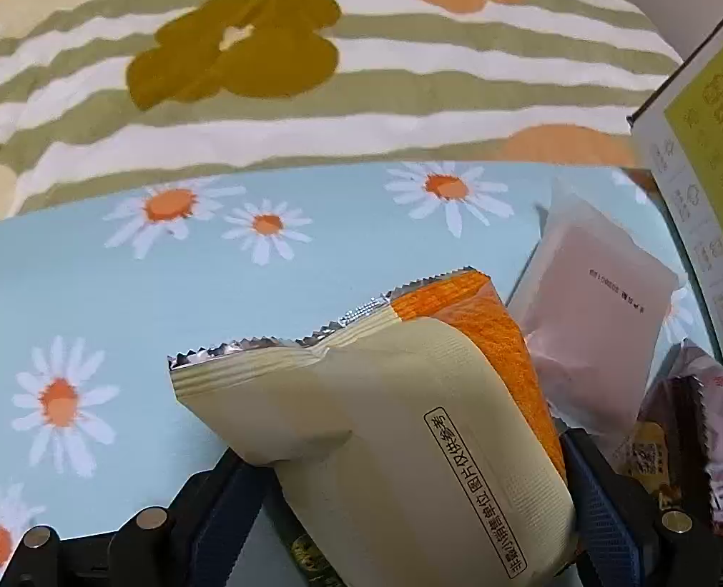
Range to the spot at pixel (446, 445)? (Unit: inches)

3.5 in, roughly.

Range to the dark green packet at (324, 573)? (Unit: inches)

4.6 in, roughly.

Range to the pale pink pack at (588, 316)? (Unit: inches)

5.9 in, roughly.

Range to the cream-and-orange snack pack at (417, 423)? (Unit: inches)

3.6 in, roughly.

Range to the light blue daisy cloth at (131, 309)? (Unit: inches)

6.2 in, roughly.

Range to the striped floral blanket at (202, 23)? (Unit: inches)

18.7 in, roughly.

